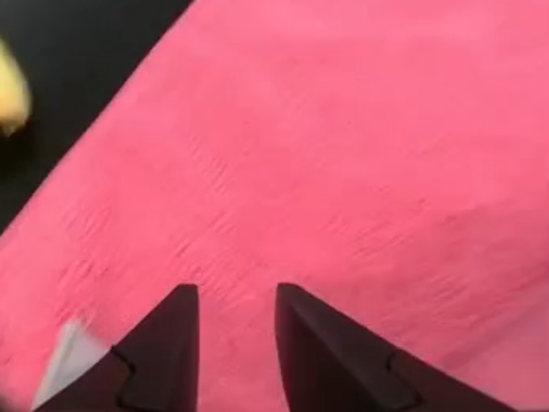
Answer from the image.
Query: Of the pink towel at 398,136 and the spot at pixel 51,246, which lies nearer to the camera? Format: JSON
Result: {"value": "spot at pixel 51,246"}
Query: For the spot at pixel 506,315 and the spot at pixel 86,24, which is farther from the camera? Format: JSON
Result: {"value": "spot at pixel 86,24"}
Query: Can you see whether the spot at pixel 98,296 or the spot at pixel 339,160 is farther from the camera? Format: JSON
Result: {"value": "spot at pixel 339,160"}
Query: How far does the camera sit from the spot at pixel 47,230, in inches? Format: JSON
Result: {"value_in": 5.6}
Query: Depth estimate for the spot at pixel 537,293, please. Measure in inches. Format: JSON
Result: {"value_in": 5.7}
